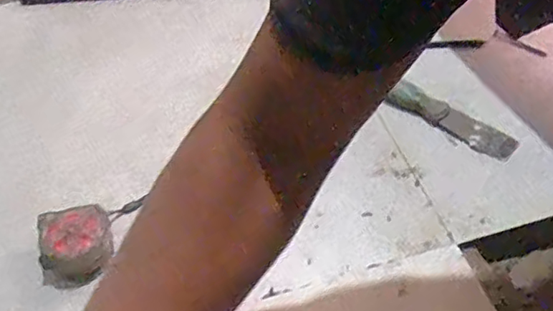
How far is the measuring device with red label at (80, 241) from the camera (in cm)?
55.1
